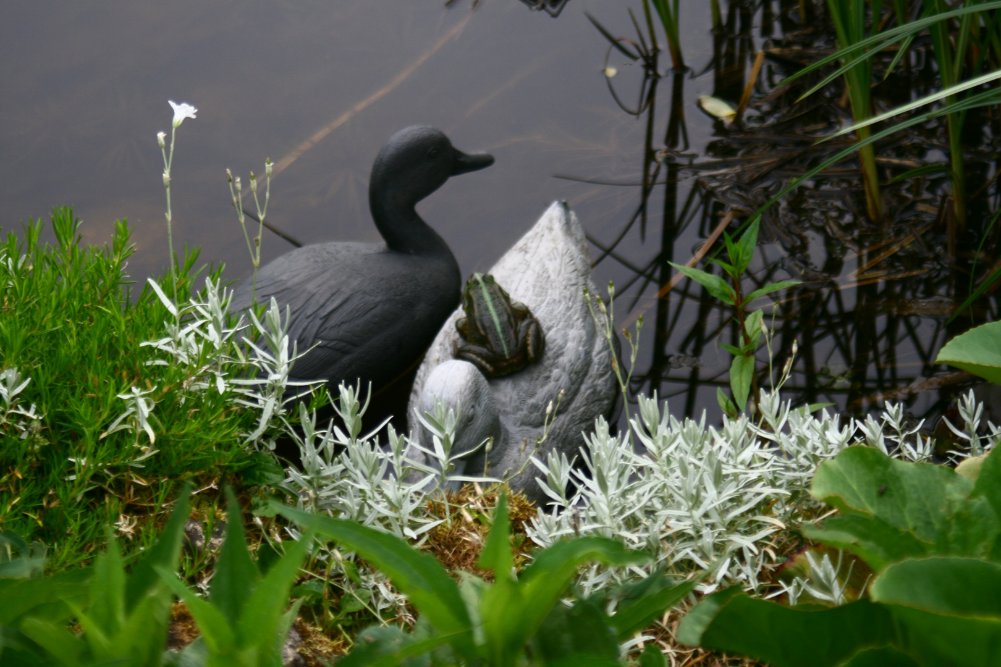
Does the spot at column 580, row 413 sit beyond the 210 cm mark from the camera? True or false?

false

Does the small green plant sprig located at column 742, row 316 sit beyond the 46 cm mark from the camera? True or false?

true

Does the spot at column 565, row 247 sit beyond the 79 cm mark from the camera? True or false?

true

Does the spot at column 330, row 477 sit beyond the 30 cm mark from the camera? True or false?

true

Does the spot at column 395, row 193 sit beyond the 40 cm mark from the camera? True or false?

true

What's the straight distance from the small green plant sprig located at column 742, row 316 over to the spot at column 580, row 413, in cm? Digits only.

25.4

